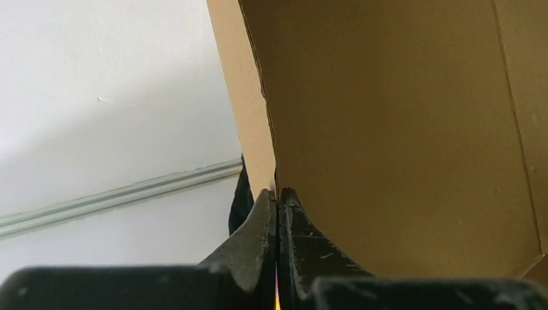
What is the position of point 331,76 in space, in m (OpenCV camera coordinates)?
(0.028, -0.038, 0.187)

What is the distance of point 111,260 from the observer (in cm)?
75.2

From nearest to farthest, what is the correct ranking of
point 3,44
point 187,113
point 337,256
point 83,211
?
1. point 337,256
2. point 3,44
3. point 187,113
4. point 83,211

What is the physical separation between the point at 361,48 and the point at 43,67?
518mm

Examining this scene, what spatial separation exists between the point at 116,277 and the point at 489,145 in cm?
23.7

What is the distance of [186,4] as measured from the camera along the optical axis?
0.56 meters

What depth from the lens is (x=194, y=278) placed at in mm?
33

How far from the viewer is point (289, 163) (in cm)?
18.0

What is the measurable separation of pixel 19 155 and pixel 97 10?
1.010 feet

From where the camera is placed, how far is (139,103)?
26.29 inches

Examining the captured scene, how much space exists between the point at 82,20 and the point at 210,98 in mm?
258

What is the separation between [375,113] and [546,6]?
0.365ft

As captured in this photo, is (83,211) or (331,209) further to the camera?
(83,211)

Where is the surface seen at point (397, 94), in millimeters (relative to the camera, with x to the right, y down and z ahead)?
(64, -31, 202)

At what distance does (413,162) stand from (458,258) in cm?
6.7

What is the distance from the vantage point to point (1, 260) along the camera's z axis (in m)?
0.73

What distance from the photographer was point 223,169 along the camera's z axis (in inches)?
34.80

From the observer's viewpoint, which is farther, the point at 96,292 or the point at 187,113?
the point at 187,113

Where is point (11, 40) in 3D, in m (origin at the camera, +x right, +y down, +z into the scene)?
(-0.340, -0.149, 0.504)

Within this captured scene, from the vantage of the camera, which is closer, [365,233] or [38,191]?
[365,233]

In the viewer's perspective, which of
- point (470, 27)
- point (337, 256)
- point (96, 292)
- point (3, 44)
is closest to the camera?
point (96, 292)

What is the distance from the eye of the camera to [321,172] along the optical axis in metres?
0.19

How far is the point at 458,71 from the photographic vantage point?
212 millimetres
